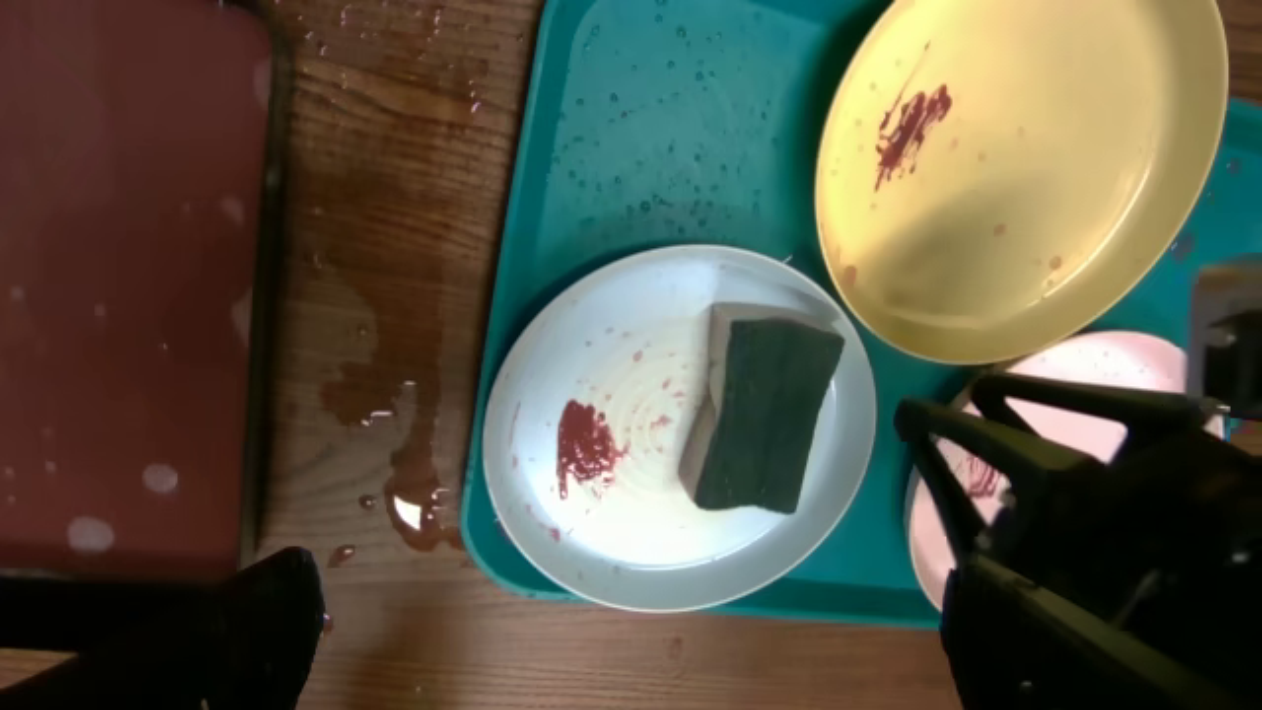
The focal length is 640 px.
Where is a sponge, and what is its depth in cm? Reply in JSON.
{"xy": [773, 352], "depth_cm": 27.6}
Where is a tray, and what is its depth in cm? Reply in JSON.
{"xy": [681, 87], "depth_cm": 26.8}
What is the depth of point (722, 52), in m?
0.27
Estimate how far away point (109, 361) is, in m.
0.26
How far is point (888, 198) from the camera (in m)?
0.29
